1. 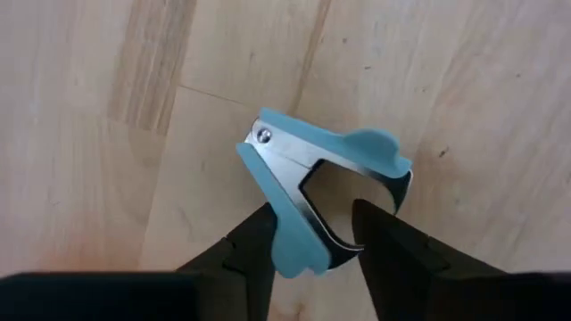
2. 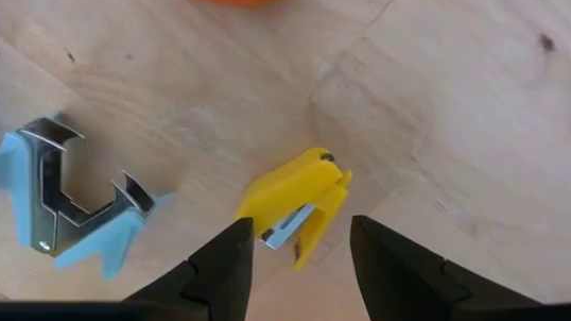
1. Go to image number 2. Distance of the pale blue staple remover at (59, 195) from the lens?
0.109 m
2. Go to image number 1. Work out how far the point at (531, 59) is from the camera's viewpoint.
0.099 m
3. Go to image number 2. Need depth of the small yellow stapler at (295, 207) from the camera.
0.111 m
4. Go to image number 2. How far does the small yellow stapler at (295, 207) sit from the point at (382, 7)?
0.068 m
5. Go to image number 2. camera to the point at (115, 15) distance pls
0.107 m
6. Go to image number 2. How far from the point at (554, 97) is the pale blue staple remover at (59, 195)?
0.168 m
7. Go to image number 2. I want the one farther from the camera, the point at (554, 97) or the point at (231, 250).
the point at (554, 97)
